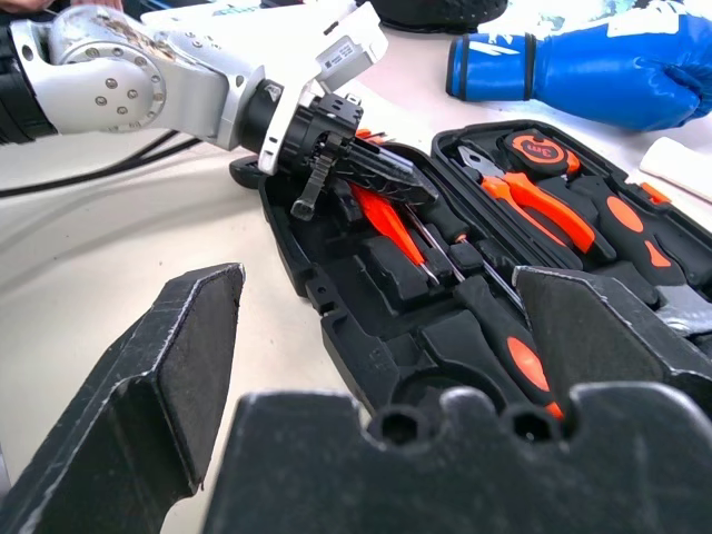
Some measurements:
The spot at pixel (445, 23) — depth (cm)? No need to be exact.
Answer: About 54 cm from the camera.
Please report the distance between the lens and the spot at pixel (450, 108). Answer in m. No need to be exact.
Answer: I'd estimate 0.42 m.
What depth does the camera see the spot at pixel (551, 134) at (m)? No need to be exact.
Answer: It's roughly 0.38 m from the lens.
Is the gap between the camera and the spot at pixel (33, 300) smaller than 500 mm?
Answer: yes
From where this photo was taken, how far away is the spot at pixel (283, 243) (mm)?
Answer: 250 mm.
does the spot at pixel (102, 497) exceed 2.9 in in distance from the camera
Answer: no
